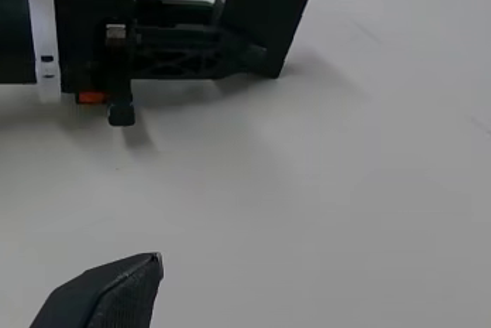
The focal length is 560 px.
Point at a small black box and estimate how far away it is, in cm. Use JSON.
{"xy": [260, 0], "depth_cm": 28.8}
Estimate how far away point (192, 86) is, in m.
0.316
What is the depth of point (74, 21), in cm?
24.5
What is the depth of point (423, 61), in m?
0.357
